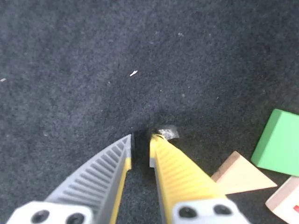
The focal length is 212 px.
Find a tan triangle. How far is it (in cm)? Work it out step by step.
Pixel: (240, 175)
Opposite edges: (233, 193), (255, 167)
Size in the image = sqrt((255 - 233)^2 + (193 - 167)^2) = 34 px
Physical size: about 2.1 cm
Distance from the camera = focal length * physical size / size in the image = 212 * 2.1 / 34 = 13.1 cm
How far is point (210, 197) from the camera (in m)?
0.079
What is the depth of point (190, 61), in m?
0.115
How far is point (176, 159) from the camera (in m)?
0.100
